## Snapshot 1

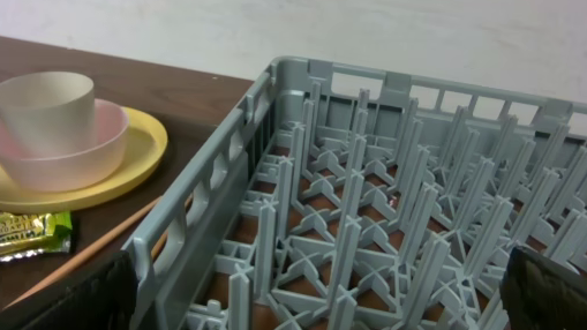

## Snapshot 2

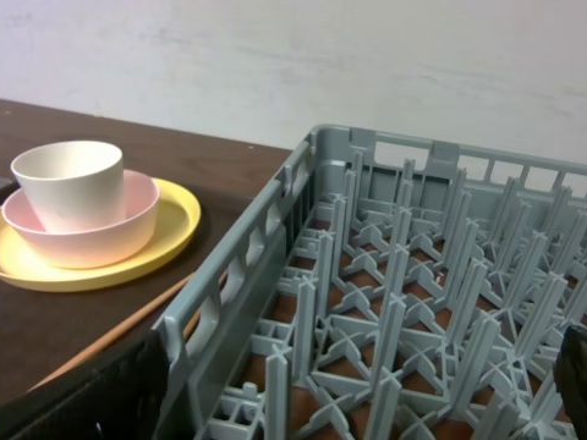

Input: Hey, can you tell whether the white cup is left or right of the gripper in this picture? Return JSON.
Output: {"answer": "left"}
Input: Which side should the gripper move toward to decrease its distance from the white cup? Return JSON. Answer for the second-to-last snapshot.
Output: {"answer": "left"}
